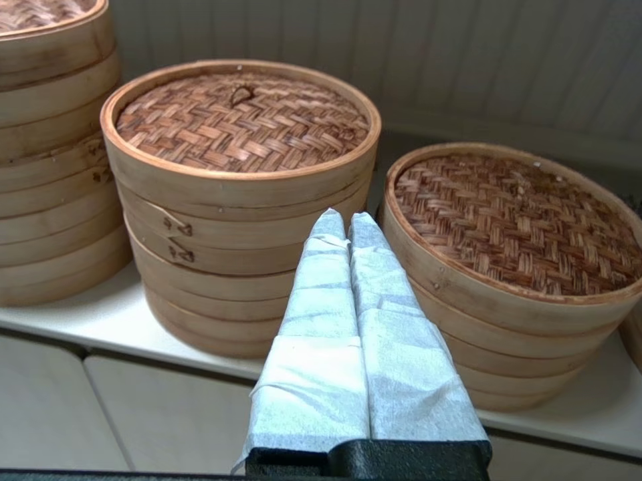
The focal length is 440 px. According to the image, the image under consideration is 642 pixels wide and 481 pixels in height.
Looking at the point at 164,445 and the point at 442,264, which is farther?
the point at 164,445

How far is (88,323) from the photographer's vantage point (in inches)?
19.73

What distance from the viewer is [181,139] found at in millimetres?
389

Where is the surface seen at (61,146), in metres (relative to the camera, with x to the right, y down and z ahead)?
(-0.260, -0.094, 0.427)

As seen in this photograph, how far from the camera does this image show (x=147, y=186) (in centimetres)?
35.5

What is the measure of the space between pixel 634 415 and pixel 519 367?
0.170m

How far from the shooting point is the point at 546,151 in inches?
34.76

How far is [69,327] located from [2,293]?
0.091m

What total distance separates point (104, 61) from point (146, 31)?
0.496 m

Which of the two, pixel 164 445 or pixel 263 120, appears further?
pixel 164 445

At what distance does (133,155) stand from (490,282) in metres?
0.306

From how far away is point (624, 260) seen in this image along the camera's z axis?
1.313ft

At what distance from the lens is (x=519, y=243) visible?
399 mm

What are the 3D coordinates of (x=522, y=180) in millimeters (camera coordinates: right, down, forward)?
(218, -65, 477)

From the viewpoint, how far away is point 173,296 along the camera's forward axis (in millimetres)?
437

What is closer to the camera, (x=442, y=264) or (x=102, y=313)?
(x=442, y=264)

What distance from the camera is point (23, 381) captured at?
58.2 cm
